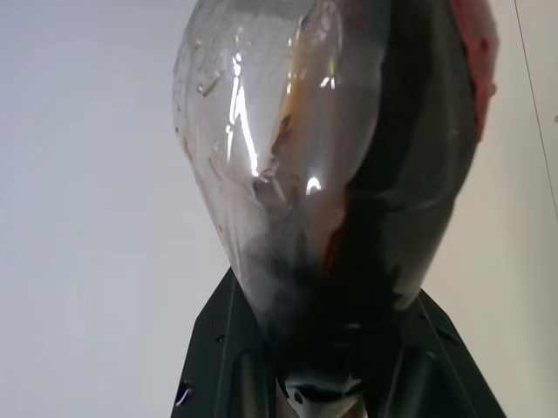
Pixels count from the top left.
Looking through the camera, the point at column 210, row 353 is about 2.4 inches away.
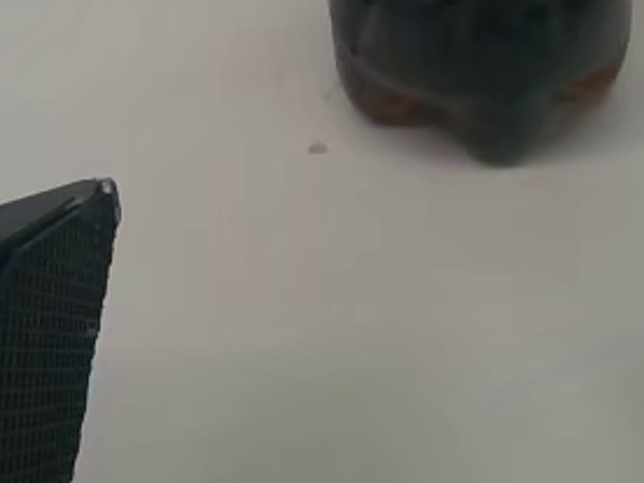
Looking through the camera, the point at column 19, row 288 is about 3.0 inches away.
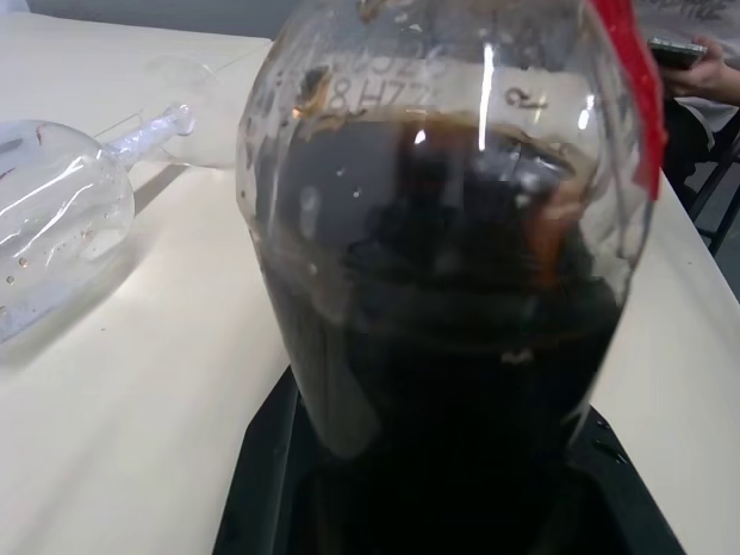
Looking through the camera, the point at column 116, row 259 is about 8.6 inches away.
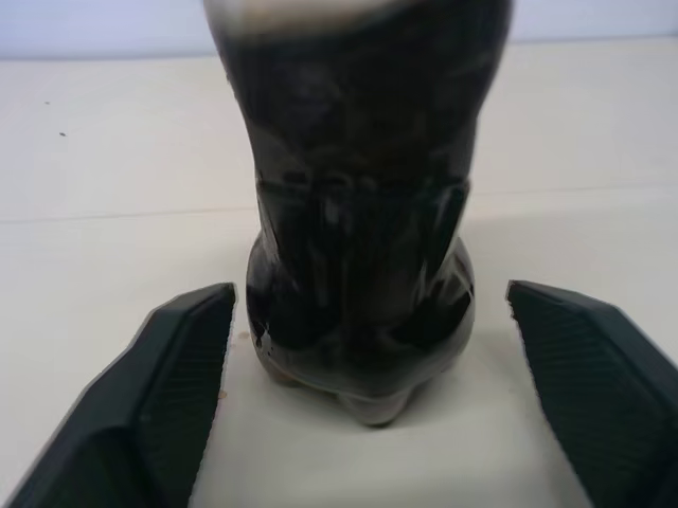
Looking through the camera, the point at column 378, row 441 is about 4.0 inches away.
